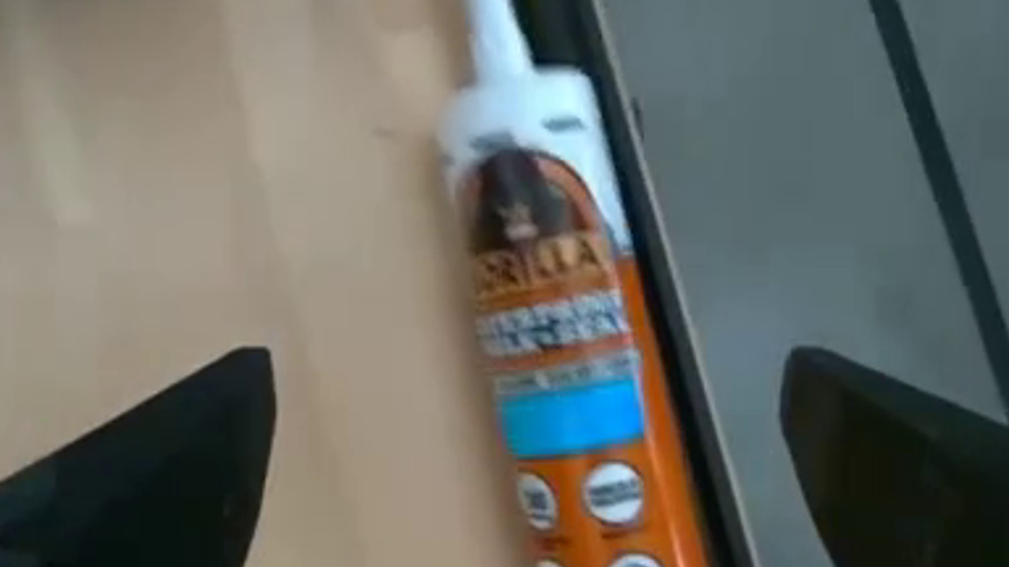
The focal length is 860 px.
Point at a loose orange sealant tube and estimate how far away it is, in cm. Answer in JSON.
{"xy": [571, 479], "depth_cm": 22.9}
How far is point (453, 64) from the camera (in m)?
0.276
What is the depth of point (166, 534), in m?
0.074
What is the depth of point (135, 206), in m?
0.235
